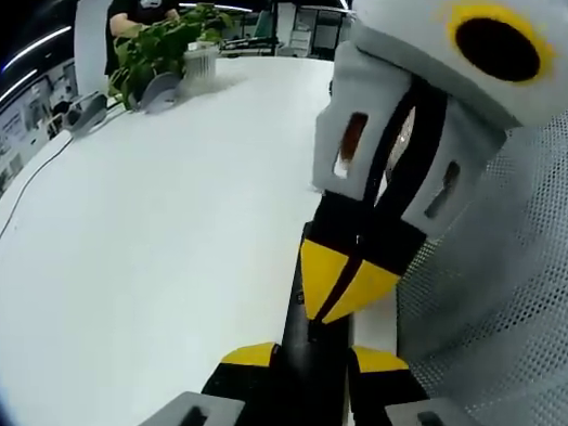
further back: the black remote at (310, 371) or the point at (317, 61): point at (317, 61)
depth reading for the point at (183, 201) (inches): 8.3
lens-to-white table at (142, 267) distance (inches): 6.2
